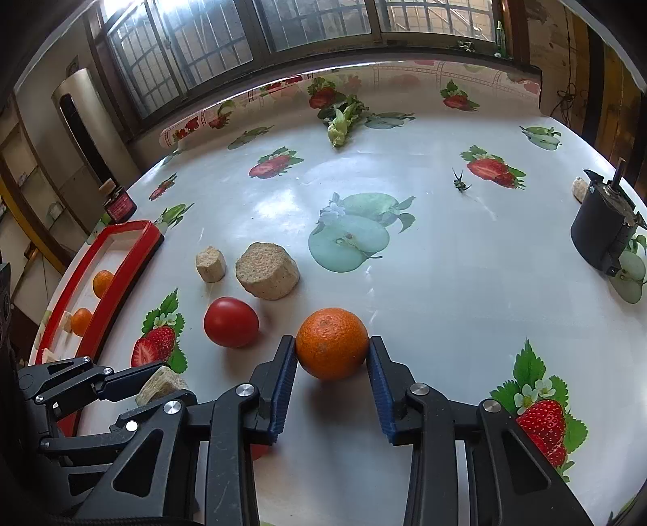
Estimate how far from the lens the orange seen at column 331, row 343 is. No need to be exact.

107mm

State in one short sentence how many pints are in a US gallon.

There are 8 pints in a US gallon.

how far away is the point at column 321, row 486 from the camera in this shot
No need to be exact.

91mm

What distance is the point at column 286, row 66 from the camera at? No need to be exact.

884mm

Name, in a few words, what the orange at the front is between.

The two black gripper fingers.

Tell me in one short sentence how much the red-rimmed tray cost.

I can't tell the tray's price from the photo.

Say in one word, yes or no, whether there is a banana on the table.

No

